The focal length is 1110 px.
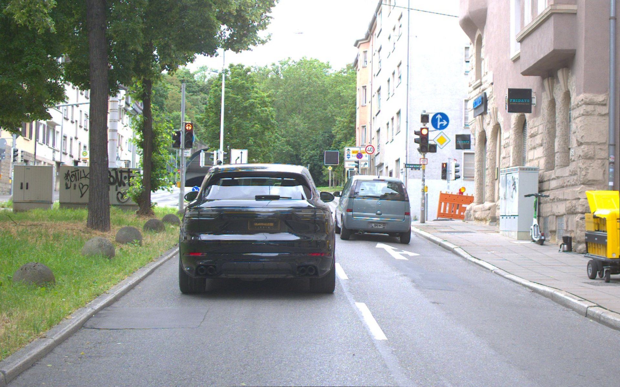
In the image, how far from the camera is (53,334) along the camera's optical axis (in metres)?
9.79

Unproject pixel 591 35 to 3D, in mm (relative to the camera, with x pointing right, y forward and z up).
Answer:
(6103, 23830, 3295)

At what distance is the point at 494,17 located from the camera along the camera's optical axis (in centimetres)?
3533

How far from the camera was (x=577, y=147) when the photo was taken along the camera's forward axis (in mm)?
25552

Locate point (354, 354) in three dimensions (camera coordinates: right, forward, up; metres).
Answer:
(0.39, 9.38, -1.40)

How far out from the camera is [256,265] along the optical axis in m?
13.1

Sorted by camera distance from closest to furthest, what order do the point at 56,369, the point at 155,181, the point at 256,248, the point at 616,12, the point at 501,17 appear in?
1. the point at 56,369
2. the point at 256,248
3. the point at 616,12
4. the point at 155,181
5. the point at 501,17

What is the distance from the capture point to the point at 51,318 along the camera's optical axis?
1047 centimetres

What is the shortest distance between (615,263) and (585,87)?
740cm

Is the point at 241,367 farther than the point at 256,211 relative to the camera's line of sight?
No

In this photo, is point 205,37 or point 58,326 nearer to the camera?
point 58,326

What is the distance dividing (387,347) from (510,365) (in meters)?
1.13

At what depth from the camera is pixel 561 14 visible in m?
24.4

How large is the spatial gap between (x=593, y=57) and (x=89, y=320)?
15531 mm

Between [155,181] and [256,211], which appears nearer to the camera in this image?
[256,211]

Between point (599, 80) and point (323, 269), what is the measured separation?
12.1 meters

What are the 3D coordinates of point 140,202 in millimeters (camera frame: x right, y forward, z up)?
(-4917, 32487, -371)

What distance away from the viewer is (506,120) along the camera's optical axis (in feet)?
109

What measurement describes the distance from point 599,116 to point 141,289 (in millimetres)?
12566

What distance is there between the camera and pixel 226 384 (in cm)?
802

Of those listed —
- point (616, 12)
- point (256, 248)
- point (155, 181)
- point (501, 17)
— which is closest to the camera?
point (256, 248)

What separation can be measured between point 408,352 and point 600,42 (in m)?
15.4

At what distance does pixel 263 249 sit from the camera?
43.0 feet
